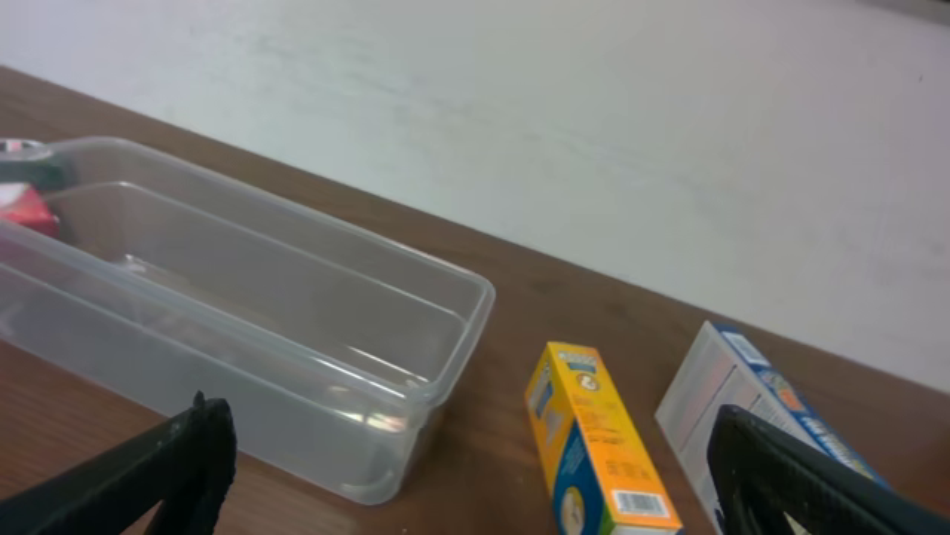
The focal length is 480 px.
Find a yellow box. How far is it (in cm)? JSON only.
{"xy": [604, 485], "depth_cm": 25.0}
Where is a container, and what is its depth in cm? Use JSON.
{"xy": [205, 289], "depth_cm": 38.3}
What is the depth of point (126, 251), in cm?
38.6
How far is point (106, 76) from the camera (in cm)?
65.8
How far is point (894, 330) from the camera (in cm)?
56.5
